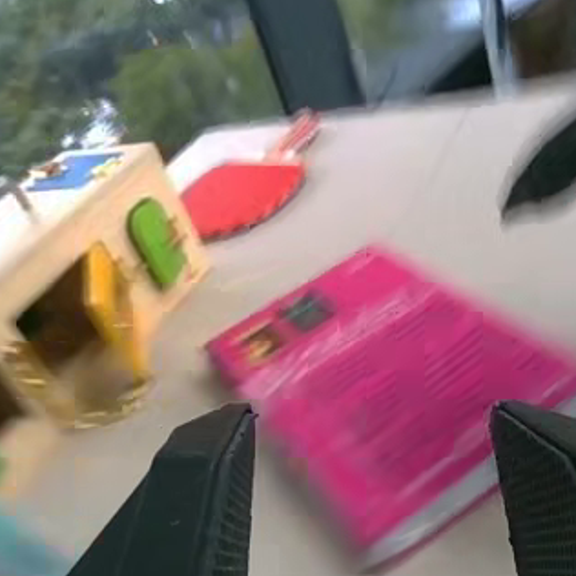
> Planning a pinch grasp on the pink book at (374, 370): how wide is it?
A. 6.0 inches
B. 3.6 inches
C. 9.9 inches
A. 6.0 inches
